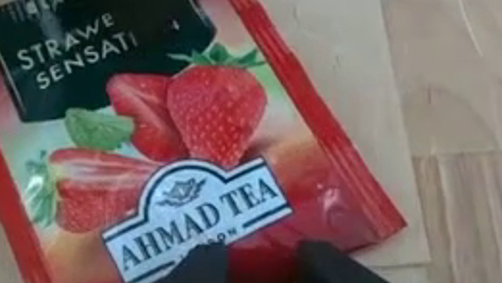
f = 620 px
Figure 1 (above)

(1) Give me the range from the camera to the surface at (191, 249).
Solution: Roughly 0.100 m.
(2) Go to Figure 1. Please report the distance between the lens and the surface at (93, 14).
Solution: 0.118 m.
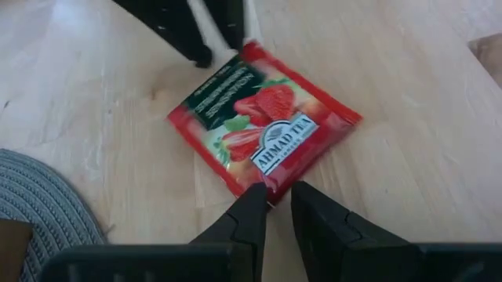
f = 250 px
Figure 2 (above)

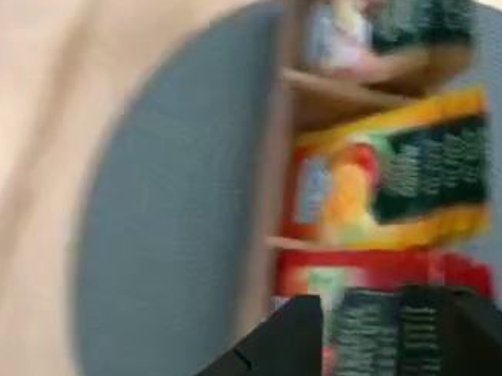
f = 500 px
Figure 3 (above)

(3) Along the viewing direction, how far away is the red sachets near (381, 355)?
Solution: I'd say 0.149 m.
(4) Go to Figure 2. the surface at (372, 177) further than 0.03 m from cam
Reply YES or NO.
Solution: YES
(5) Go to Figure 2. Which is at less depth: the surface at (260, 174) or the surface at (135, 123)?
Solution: The closer one is the surface at (260, 174).
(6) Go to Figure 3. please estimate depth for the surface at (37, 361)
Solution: Approximately 0.200 m.
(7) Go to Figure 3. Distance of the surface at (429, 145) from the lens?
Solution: It's about 0.188 m away.
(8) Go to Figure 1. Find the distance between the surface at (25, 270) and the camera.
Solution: Maybe 0.100 m.
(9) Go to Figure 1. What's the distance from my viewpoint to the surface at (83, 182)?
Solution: That's 0.106 m.
